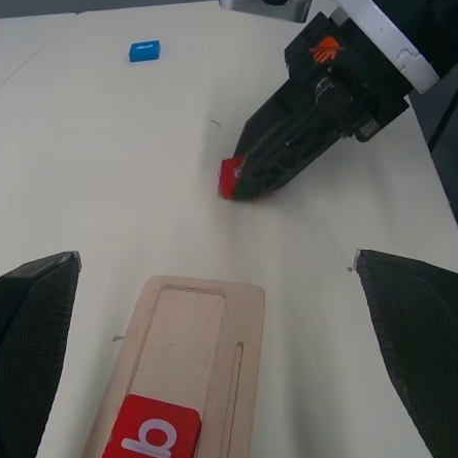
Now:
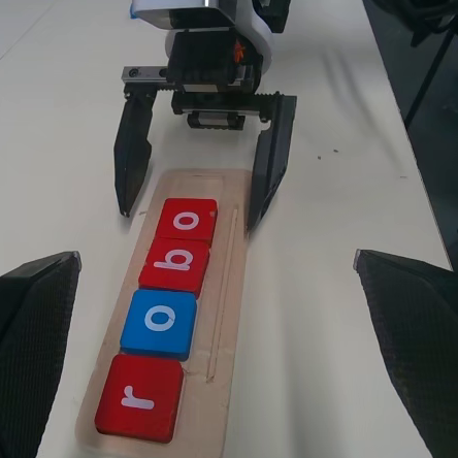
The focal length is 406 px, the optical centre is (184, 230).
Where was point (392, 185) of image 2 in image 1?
hidden
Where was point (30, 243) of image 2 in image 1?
out of view
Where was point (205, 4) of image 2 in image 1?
moved
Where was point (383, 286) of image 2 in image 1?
on the gripper
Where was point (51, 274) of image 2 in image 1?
on the gripper
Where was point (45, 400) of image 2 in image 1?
on the gripper
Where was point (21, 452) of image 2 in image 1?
on the gripper
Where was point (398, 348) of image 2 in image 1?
on the gripper
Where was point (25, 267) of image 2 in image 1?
on the gripper
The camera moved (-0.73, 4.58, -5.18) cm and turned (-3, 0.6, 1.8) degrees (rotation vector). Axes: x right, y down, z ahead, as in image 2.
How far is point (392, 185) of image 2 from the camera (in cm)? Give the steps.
In image 1: hidden, so can't triangulate
Depth ≈ 23.7 cm
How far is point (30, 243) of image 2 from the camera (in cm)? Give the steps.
In image 1: out of view, so can't triangulate
Depth ≈ 24.1 cm
